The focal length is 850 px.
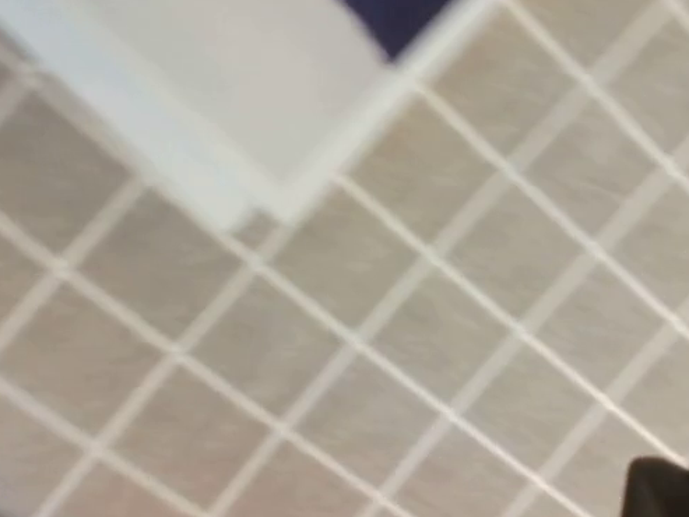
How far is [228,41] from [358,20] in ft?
0.12

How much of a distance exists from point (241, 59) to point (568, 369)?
17.4 cm

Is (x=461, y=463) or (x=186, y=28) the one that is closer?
(x=186, y=28)

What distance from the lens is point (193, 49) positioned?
0.787 ft

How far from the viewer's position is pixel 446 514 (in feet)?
1.07

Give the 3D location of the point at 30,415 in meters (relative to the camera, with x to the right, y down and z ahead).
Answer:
(-0.105, 0.053, 0.285)

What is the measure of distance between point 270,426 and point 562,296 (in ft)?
0.39

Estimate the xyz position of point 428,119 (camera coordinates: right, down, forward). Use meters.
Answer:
(0.029, -0.049, 0.299)

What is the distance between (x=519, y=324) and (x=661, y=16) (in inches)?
4.80

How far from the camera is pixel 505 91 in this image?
30.3cm

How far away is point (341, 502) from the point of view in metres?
0.32

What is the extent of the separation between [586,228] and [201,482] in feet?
0.56

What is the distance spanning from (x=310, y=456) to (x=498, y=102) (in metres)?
0.14

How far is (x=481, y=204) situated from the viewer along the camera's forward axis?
308mm

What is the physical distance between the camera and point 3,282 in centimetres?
27.6

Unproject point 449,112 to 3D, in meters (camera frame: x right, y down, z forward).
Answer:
(0.037, -0.051, 0.300)

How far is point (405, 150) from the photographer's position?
0.30m

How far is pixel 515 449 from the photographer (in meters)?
0.33

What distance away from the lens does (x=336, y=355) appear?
0.30 m

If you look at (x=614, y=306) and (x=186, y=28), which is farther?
(x=614, y=306)
